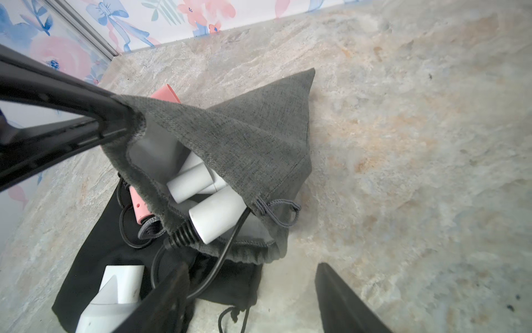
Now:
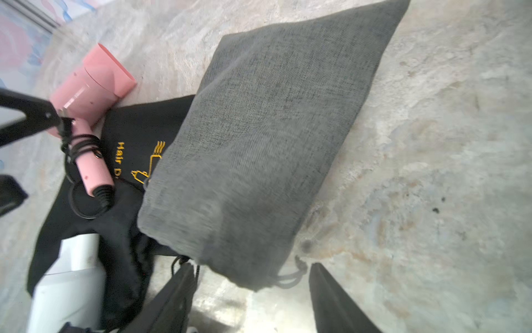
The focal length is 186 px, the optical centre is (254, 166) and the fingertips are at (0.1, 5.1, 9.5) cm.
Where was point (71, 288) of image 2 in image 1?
[116, 323]
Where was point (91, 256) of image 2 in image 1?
[136, 289]
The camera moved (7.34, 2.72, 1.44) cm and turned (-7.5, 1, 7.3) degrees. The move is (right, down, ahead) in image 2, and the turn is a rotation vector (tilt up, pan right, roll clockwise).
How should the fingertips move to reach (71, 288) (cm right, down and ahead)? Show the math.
Match in image 1: (116, 323)
Lens distortion: small
With the camera's turn undone = (116, 323) rotated by (7.5, -1, -7.3) degrees = (143, 301)
Parallax in x = 143 - 71 = 72 px
Pixels from centre = 143 - 254 = -111 px
Depth = (focal length · move right - pixels from centre · move ahead) / parallax = (186 · 7.34 - (-111) · 1.44) / 72 = (1365.24 - (-159.84)) / 72 = 1525.08 / 72 = 21.2 cm
Right of the camera ≈ -20.9 cm
Down from the camera ≈ 13.0 cm
Offset = (right, down, depth) - fingertips = (-20.9, 13.0, 21.2) - (0.1, 5.1, 9.5) = (-21.0, 7.9, 11.7) cm
Would the fingertips close on that exact spot? no
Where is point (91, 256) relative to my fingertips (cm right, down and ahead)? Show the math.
Match in image 1: (136, 289)
Lens distortion: small
With the camera's turn undone = (136, 289) rotated by (7.5, -1, -7.3) degrees = (155, 270)
Parallax in x = 155 - 91 = 64 px
Pixels from centre = 155 - 254 = -99 px
Depth = (focal length · move right - pixels from centre · move ahead) / parallax = (186 · 7.34 - (-99) · 1.44) / 64 = (1365.24 - (-142.56)) / 64 = 1507.8 / 64 = 23.6 cm
Right of the camera ≈ -20.6 cm
Down from the camera ≈ 10.6 cm
Offset = (right, down, depth) - fingertips = (-20.6, 10.6, 23.6) - (0.1, 5.1, 9.5) = (-20.7, 5.5, 14.1) cm
Would the fingertips close on that exact spot? no
